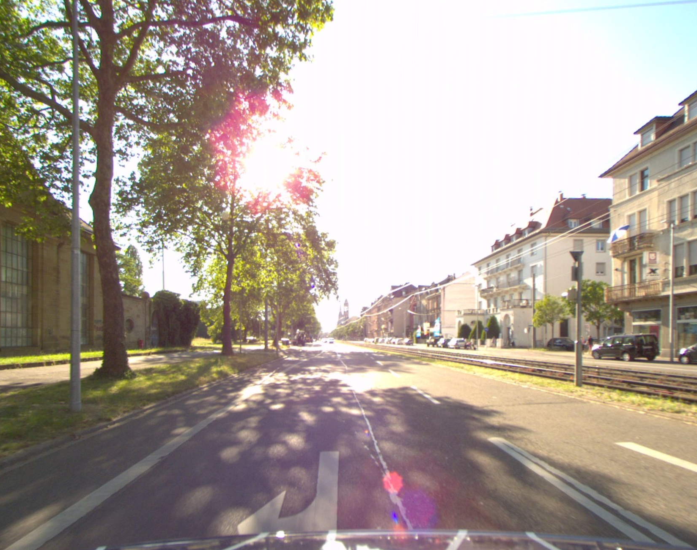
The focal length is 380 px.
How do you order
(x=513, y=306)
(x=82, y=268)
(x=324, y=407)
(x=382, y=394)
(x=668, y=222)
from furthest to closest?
(x=513, y=306), (x=668, y=222), (x=82, y=268), (x=382, y=394), (x=324, y=407)

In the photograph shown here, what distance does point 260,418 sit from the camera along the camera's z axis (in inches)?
297

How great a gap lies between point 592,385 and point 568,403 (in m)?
3.58

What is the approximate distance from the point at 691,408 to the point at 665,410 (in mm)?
1747

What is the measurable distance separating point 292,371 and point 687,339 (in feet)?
90.2

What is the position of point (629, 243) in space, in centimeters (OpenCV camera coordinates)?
(2255, -227, 3301)

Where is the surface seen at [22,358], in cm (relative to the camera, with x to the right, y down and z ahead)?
(-1578, 405, 1747)

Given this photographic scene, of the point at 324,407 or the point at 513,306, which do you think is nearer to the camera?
the point at 324,407

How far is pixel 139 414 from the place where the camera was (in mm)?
7973

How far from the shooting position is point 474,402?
880 cm

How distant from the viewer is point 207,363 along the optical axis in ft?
65.5

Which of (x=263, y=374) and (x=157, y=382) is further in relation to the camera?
(x=263, y=374)

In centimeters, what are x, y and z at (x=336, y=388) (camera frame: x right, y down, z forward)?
(-41, 354, 1144)

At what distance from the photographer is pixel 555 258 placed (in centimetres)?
5547

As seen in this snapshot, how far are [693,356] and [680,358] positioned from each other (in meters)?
0.61

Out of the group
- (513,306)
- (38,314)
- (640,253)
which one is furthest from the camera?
(513,306)

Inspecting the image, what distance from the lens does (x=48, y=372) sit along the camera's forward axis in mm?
14307

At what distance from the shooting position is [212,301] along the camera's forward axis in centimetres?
4934

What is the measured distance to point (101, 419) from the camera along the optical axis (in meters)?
7.08

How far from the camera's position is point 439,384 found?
39.5ft

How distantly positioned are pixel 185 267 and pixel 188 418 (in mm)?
21238

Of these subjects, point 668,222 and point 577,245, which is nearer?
point 668,222

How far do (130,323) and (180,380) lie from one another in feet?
74.3
